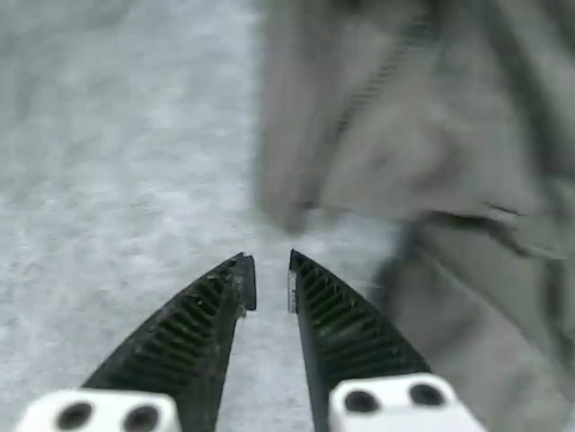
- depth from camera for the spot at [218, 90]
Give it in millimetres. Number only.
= 143
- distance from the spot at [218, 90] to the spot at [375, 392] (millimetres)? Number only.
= 109
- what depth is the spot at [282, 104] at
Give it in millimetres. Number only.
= 147
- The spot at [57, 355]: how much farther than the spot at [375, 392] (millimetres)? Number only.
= 100
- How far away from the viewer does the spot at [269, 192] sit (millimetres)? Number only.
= 158
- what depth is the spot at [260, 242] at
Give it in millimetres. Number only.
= 165
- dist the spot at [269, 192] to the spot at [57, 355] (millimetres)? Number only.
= 117
